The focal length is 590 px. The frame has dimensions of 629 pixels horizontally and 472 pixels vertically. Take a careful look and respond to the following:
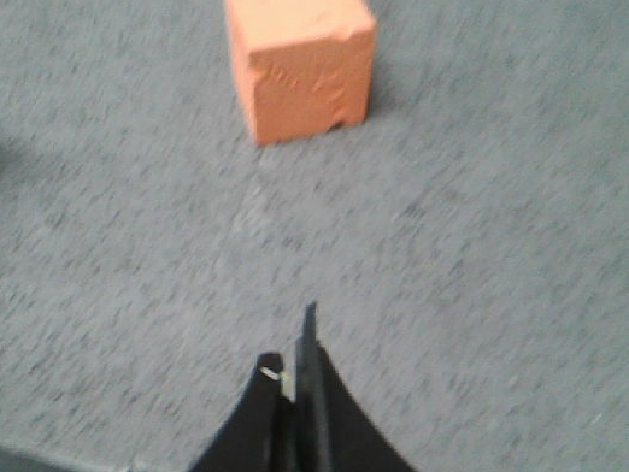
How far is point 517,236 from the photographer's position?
0.28m

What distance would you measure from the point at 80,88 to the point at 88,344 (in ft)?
0.57

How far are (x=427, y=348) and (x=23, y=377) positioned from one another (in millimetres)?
165

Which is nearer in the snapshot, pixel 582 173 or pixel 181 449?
pixel 181 449

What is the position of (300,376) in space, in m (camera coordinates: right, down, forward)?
(-0.002, 0.024, 0.100)

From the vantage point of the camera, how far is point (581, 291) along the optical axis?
0.27 metres

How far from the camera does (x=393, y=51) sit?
371 mm

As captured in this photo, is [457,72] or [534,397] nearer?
[534,397]

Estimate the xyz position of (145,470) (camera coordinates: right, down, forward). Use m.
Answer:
(-0.062, 0.086, 0.216)

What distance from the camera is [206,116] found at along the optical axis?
333mm

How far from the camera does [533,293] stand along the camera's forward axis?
265mm

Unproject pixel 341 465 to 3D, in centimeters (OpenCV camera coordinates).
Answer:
(0.3, 2.9, 7.5)

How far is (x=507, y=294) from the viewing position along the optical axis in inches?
10.41

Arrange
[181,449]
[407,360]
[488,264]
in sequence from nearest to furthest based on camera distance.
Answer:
[181,449] < [407,360] < [488,264]

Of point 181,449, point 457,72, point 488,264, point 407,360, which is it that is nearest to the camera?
point 181,449

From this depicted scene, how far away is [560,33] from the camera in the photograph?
38.1cm

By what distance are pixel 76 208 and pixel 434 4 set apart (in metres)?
0.27

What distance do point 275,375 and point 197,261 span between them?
17.8cm

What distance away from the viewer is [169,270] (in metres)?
0.27

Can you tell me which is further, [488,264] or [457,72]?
[457,72]

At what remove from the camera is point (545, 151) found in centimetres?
31.8

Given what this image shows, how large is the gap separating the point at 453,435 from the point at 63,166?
23.0 centimetres
